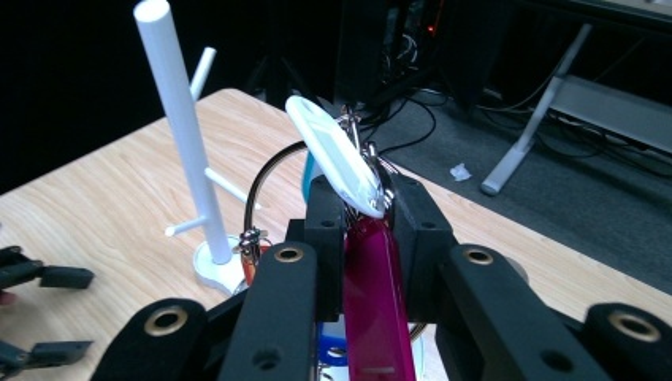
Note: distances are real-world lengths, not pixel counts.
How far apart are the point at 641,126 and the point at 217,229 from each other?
161.5 cm

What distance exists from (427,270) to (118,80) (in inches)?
40.86

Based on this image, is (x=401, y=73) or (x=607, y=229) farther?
(x=401, y=73)

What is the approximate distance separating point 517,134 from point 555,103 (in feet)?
1.01

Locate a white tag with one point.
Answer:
[336,159]

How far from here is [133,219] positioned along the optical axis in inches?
16.25

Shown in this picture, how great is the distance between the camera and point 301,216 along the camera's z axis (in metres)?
0.43

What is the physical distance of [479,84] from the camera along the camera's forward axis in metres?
1.51

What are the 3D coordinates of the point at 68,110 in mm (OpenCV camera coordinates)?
(-631, -189, 809)

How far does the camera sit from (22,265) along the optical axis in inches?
11.99

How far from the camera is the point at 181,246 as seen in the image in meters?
0.39

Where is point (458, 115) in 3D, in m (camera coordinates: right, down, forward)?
(0.653, -0.397, 1.820)

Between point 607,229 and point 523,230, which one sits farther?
point 607,229

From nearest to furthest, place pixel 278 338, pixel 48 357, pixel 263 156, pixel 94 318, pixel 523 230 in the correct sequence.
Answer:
1. pixel 278 338
2. pixel 48 357
3. pixel 94 318
4. pixel 523 230
5. pixel 263 156

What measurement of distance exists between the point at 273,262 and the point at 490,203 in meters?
1.48

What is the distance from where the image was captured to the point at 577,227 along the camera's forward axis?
52.31 inches

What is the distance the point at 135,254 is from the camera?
37.9cm

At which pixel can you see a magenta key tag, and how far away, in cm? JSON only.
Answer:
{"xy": [374, 292], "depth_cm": 8.4}

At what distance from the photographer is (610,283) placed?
37.8cm
